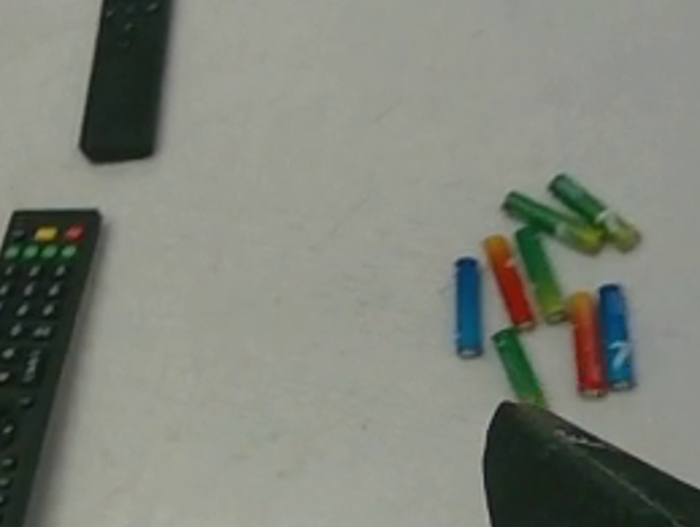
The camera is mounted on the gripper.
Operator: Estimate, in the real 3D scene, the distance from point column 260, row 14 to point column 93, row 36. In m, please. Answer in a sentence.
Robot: A string stretched from point column 260, row 14 to point column 93, row 36 would measure 0.093 metres.
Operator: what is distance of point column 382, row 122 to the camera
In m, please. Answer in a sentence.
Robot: The estimated depth of point column 382, row 122 from the camera is 0.511 metres.
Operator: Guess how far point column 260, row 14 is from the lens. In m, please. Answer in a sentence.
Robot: Point column 260, row 14 lies at roughly 0.558 metres from the camera.
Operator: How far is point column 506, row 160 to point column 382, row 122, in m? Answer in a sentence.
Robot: Point column 506, row 160 and point column 382, row 122 are 0.061 metres apart.
